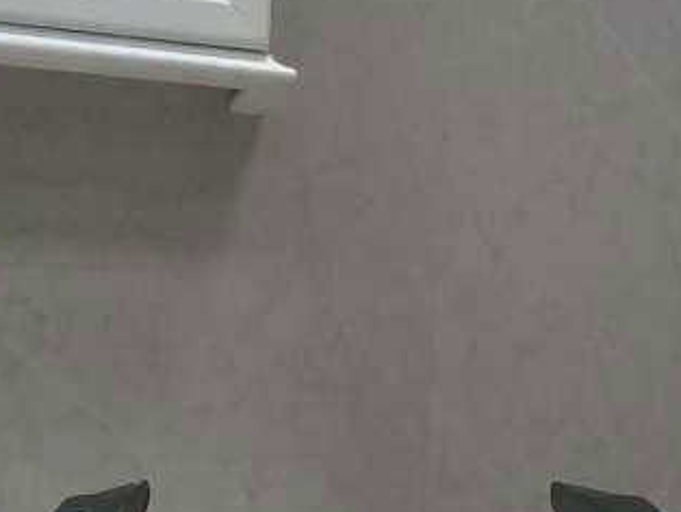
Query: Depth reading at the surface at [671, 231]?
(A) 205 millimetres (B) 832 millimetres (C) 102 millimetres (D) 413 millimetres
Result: B
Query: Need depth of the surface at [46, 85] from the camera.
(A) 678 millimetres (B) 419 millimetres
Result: A
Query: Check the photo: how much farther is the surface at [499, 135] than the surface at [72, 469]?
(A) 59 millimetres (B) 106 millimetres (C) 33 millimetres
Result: B
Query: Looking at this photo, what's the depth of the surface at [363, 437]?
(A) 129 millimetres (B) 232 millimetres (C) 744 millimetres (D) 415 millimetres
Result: C
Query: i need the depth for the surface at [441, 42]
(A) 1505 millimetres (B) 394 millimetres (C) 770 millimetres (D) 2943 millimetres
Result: C
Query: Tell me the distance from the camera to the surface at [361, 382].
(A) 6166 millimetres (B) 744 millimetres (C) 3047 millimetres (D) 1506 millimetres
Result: B
